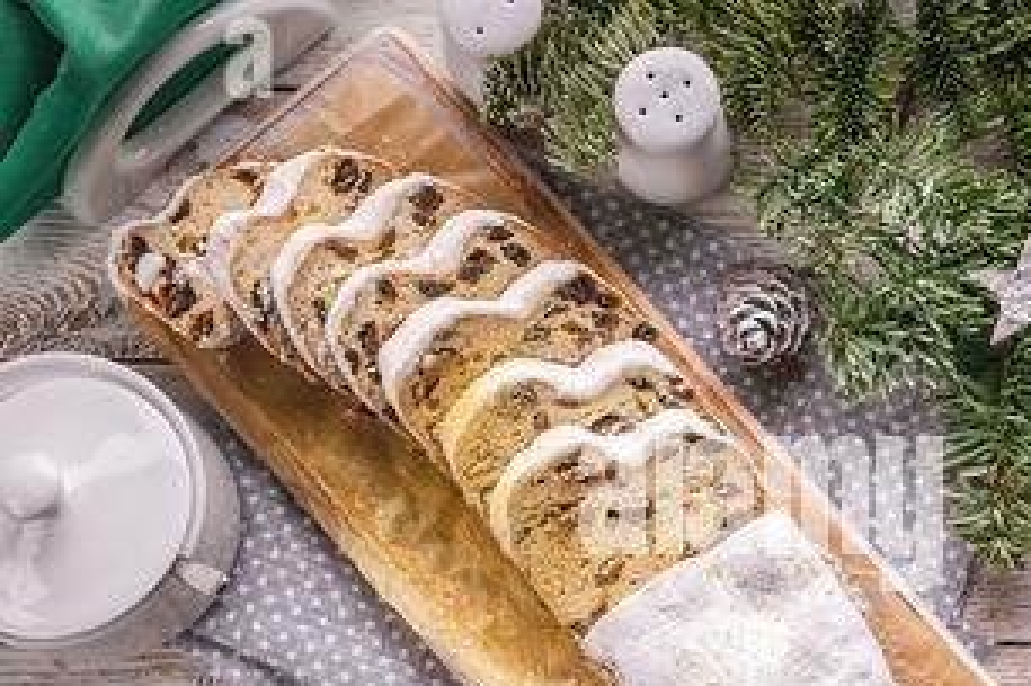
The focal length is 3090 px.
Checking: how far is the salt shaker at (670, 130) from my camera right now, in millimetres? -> 1152 millimetres
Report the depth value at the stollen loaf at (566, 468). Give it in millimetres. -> 1131 millimetres
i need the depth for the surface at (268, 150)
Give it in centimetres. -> 121.7 centimetres
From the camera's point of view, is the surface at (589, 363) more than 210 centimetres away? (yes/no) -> no
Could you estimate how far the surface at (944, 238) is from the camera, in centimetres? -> 116.1 centimetres
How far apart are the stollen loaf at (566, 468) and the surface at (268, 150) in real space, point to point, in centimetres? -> 19.6 centimetres
